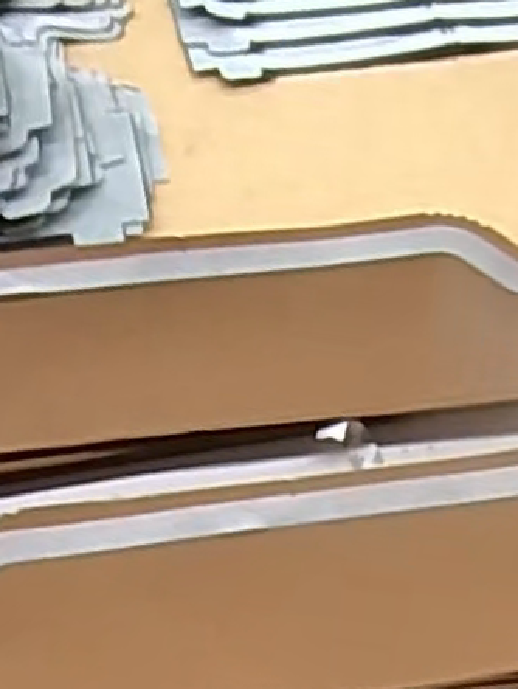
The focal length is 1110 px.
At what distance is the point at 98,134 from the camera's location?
71.5 centimetres

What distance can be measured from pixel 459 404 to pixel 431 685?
0.519 feet

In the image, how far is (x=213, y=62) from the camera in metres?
0.795

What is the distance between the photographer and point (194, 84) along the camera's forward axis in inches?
30.76

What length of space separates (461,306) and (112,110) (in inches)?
10.97

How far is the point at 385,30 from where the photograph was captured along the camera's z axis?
82.6 cm

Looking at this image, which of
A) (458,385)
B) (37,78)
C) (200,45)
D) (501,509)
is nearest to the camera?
(501,509)

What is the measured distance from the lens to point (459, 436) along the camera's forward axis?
23.20 inches

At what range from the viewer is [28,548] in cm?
52.2

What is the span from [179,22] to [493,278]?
0.351 metres

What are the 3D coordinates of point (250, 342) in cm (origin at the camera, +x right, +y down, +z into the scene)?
(-0.4, -0.1, 59.5)

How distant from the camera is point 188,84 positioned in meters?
0.781

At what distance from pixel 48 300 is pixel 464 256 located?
8.68 inches

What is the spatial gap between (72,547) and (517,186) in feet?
1.243

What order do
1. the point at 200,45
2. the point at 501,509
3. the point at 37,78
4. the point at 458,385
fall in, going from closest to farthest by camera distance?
1. the point at 501,509
2. the point at 458,385
3. the point at 37,78
4. the point at 200,45

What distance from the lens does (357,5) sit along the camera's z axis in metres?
0.839

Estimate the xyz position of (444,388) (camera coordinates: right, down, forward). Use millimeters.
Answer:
(99, 24, 587)

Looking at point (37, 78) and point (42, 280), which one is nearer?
point (42, 280)

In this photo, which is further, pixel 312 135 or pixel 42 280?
pixel 312 135

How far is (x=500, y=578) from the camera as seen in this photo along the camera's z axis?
1.659ft

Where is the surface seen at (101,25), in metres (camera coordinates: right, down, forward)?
(-0.112, -0.228, 0.819)

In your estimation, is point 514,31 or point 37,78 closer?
point 37,78

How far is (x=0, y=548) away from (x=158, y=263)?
17.6 centimetres
